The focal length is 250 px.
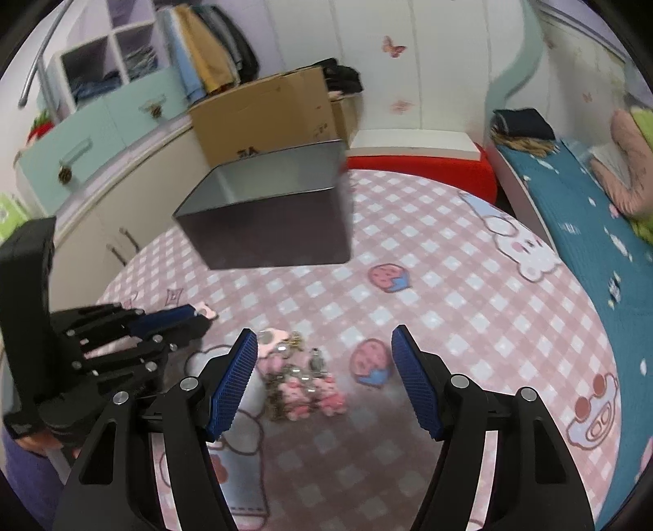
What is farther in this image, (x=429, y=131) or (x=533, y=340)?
(x=429, y=131)

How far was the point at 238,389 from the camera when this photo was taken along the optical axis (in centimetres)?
9.0

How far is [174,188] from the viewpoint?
2.551ft

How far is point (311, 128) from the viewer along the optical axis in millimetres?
751

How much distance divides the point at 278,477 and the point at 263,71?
160.8 centimetres

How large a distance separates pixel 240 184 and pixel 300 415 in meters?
0.236

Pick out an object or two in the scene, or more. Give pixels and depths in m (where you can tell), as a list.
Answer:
- teal sheet (580, 229)
- metal box (269, 213): 0.172 m
- red stool (420, 170): 1.053 m

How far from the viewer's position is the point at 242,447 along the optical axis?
12.1 centimetres

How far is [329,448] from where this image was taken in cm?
11.5

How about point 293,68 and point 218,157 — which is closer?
point 218,157

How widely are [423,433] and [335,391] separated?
0.057 meters

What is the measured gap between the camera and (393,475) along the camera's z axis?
0.318 ft

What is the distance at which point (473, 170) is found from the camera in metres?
0.958

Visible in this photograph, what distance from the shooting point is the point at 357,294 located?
0.181 m

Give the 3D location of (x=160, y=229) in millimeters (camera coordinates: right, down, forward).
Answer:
(-567, -148, 749)

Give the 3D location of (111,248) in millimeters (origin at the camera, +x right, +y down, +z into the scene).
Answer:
(-633, -71, 563)

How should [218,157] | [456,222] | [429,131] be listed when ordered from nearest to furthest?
1. [456,222]
2. [218,157]
3. [429,131]

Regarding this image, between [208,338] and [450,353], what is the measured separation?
174 millimetres
